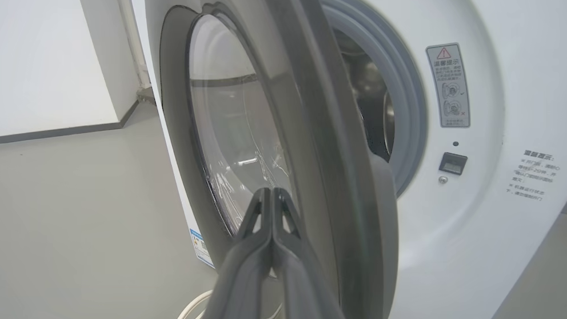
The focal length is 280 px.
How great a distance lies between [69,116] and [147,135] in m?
0.49

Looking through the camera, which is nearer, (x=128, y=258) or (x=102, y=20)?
(x=128, y=258)

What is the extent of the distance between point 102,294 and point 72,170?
776mm

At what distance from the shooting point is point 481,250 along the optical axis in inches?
11.31

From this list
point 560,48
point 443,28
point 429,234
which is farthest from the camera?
point 429,234

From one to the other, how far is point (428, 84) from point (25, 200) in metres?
1.34

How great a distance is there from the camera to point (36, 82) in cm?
137.2

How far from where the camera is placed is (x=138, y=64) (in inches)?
75.83

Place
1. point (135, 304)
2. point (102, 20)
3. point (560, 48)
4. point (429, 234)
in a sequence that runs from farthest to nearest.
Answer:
point (102, 20) → point (135, 304) → point (429, 234) → point (560, 48)

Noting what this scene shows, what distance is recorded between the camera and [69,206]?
956 mm

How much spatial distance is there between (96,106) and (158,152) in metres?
0.58

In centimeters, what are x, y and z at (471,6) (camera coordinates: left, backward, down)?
(-13.9, -21.2, -11.3)

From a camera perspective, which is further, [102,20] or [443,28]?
[102,20]

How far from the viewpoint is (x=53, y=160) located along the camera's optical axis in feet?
4.14

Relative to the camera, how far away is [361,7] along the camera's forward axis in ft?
0.84

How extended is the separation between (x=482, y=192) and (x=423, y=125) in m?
0.08

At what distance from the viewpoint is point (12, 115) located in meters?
1.41

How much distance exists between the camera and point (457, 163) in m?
0.28

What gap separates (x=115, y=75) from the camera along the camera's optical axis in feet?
5.19

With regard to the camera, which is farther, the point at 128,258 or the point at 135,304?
the point at 128,258

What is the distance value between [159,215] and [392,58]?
2.852 feet

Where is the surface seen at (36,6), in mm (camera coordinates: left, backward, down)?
(1205, -1226, -747)

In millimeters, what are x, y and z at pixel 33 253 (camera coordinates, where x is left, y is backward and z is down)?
(729, -761, 276)
